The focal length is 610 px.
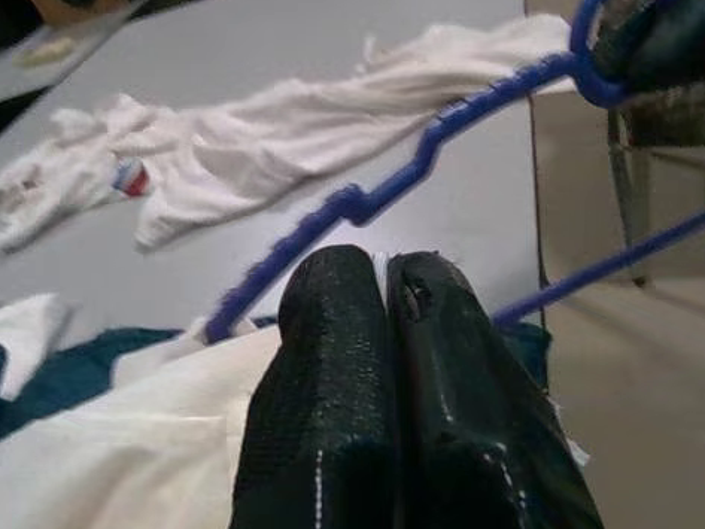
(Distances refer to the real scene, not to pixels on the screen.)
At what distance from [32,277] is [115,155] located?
154mm

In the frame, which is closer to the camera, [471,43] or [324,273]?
[324,273]

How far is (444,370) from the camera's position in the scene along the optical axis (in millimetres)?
66

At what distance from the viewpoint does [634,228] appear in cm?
110.5

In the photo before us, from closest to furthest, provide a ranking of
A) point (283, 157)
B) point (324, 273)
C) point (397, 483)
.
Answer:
point (397, 483) → point (324, 273) → point (283, 157)

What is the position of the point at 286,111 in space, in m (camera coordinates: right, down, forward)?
(-0.054, -0.126, 0.490)

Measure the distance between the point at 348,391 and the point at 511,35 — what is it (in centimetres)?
49.5

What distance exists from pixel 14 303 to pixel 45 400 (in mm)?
129

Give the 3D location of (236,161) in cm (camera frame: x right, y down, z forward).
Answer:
(-9.3, -8.1, 47.3)

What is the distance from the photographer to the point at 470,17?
0.598m

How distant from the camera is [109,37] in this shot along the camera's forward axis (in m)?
0.987

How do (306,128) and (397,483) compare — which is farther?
(306,128)

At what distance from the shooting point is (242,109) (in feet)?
1.664

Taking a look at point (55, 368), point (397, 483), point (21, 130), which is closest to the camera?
point (397, 483)

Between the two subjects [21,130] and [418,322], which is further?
[21,130]

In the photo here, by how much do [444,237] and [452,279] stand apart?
0.295m

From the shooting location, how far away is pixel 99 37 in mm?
1012

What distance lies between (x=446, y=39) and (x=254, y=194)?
0.233m

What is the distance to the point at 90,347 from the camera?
1.185ft

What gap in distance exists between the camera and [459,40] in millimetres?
531

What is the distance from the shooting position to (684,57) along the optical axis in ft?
0.586

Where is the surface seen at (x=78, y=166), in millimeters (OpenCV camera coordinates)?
(-281, -100, 600)

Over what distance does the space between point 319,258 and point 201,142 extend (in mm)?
447
